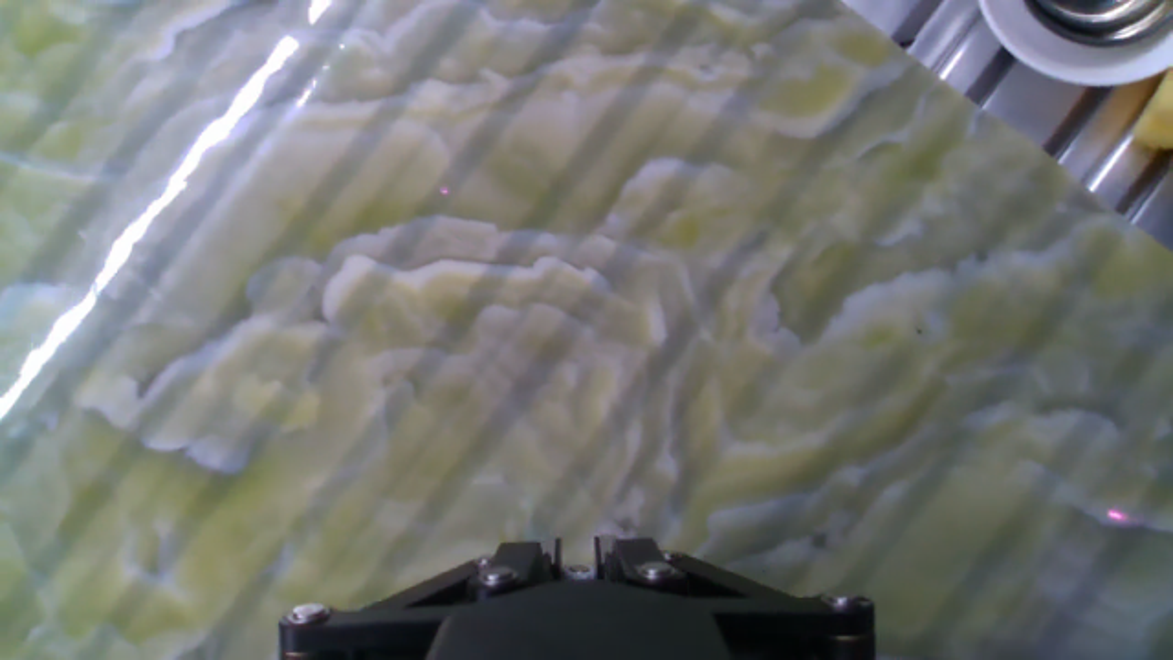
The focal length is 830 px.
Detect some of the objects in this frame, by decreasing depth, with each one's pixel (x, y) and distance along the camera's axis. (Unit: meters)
1. metal dish rack: [1087, 131]; 0.340 m
2. white bowl: [1027, 32]; 0.322 m

